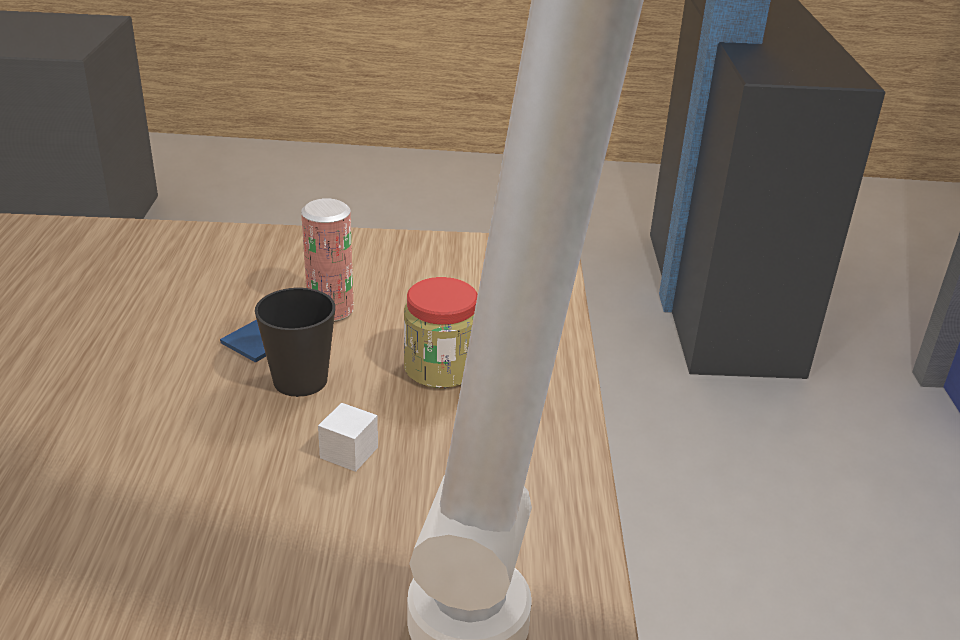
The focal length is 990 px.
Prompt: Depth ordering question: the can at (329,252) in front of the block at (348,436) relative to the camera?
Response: No.

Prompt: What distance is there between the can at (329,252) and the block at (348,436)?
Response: 25.6 cm.

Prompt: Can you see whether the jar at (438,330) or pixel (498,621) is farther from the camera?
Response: The jar at (438,330).

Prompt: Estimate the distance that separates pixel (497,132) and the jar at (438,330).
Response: 258.9 cm.

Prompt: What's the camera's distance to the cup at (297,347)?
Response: 97.3 cm.

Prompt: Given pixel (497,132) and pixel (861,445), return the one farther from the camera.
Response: Pixel (497,132).

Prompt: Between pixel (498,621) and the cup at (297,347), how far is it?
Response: 36.1 cm.

